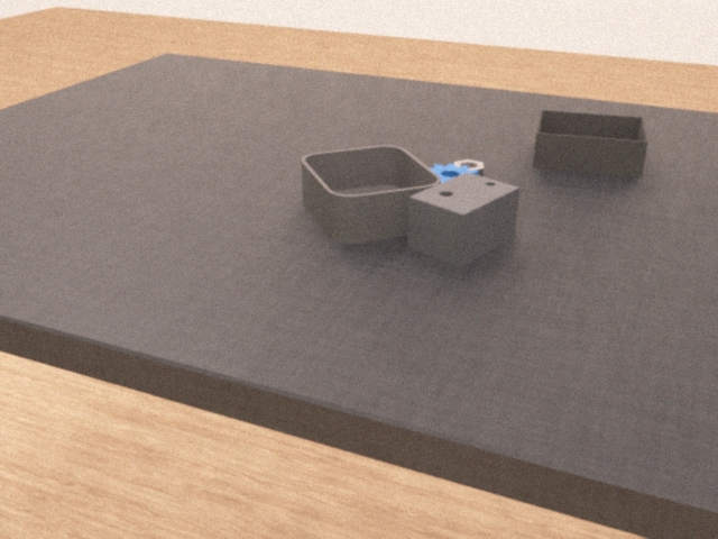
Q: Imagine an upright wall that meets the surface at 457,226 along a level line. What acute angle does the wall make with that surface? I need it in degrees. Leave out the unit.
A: 0
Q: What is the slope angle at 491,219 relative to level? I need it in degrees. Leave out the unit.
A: 90
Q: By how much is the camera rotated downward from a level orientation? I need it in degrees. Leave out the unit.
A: 27
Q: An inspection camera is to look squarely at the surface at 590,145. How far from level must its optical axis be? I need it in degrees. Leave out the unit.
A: 0
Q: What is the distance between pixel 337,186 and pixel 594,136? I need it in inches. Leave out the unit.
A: 11.3
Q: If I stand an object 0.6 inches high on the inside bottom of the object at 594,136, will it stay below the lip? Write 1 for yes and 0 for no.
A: 1
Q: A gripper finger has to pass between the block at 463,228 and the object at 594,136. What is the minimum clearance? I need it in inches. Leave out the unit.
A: 5.8
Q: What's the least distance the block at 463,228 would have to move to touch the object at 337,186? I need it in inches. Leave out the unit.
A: 0.2
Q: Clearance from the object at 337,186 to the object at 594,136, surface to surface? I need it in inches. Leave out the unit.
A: 5.5
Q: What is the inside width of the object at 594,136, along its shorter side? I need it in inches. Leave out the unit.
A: 3.0
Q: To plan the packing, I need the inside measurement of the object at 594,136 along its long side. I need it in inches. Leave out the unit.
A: 3.7
